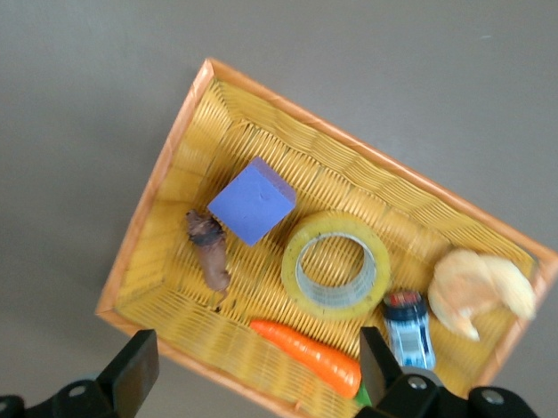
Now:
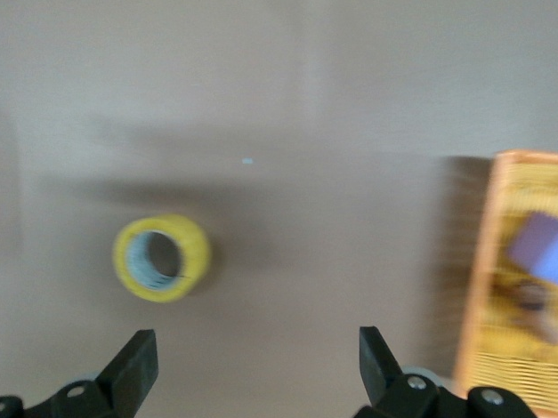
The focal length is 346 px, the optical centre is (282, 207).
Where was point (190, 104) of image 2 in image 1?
out of view
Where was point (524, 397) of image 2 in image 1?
[172, 335]
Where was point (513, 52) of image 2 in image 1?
out of view
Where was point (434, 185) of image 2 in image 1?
[175, 98]
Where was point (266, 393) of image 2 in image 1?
out of view
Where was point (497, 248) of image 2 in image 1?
[210, 185]
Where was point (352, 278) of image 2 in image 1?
[66, 171]
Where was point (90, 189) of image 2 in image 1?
out of view
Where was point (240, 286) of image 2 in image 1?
out of view
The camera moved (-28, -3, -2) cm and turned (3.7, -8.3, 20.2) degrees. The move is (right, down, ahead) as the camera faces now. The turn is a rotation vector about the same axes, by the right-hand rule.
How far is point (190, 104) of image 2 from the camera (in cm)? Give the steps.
Match in image 1: out of view, so can't triangulate
Depth by eye: about 45.4 cm
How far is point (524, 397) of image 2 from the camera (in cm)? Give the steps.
Match in image 1: (172, 335)
Lens distortion: small
Without the rotation = (172, 335) rotated by (-3.7, 8.3, -20.2) degrees = (276, 379)
Parallax in x = 276 - 524 = -248 px
Pixels from centre = 276 - 282 = -6 px
Depth = (focal length * move right - pixels from centre * move ahead) / parallax = (346 * (-28) - (-6) * (-2)) / (-248) = (-9688 - 12) / (-248) = -9700 / (-248) = 39.1 cm
